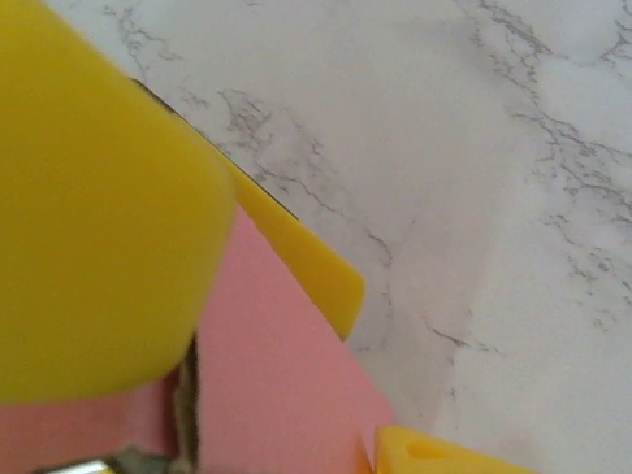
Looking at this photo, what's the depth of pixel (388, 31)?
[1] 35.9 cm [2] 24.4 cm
[2] 24.4 cm
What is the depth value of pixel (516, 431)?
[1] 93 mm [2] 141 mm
[2] 141 mm
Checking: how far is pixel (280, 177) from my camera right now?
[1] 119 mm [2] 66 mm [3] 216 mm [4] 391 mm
[3] 216 mm
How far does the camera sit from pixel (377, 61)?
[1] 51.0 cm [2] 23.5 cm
[2] 23.5 cm
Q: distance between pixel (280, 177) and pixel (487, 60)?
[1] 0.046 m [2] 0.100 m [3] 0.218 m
[2] 0.100 m
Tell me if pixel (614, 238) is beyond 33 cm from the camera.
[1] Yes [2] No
[2] No
